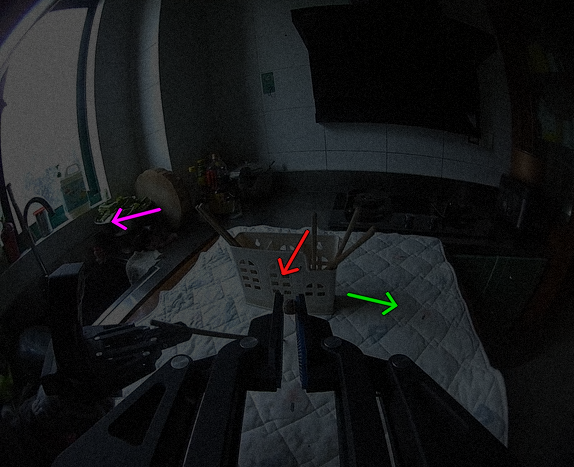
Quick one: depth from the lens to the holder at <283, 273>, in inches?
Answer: about 15.0 inches
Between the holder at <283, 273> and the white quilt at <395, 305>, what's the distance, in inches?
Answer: about 9.4 inches
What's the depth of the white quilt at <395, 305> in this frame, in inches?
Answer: about 15.8 inches
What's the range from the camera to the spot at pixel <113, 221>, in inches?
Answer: about 25.4 inches
